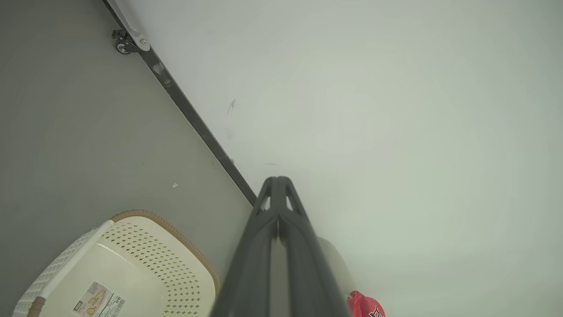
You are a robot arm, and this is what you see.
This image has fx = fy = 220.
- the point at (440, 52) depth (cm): 53.1
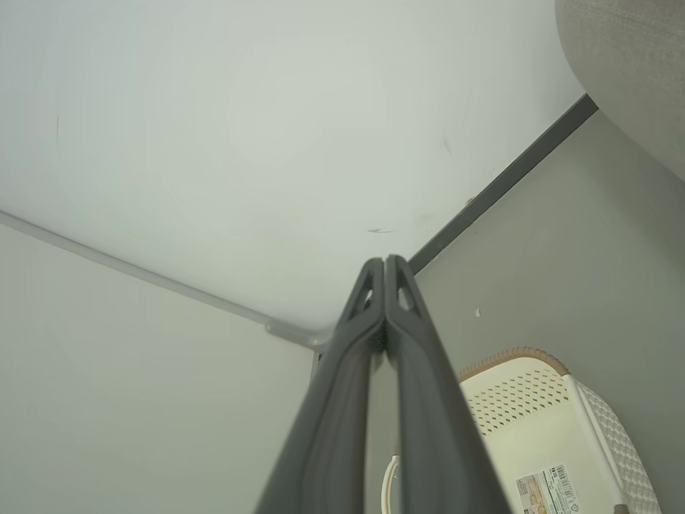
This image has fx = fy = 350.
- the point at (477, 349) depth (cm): 64.1
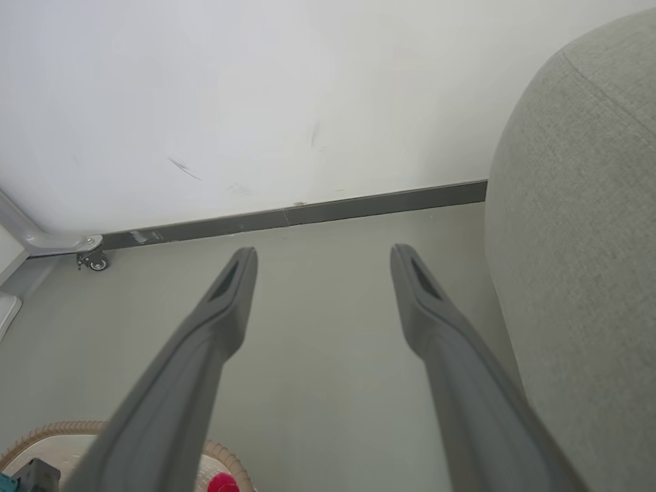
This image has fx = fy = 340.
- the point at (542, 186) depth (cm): 23.3
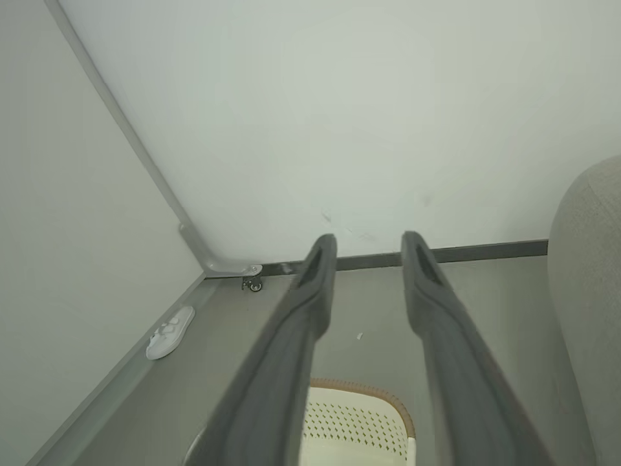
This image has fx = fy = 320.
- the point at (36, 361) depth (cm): 66.6
